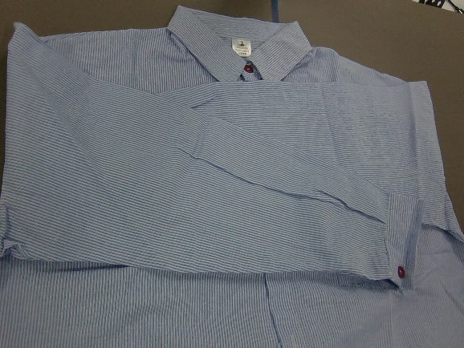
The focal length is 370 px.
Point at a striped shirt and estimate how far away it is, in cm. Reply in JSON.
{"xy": [220, 216], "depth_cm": 38.8}
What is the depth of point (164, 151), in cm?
40.0
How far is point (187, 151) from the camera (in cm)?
40.6
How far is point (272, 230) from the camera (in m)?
0.399
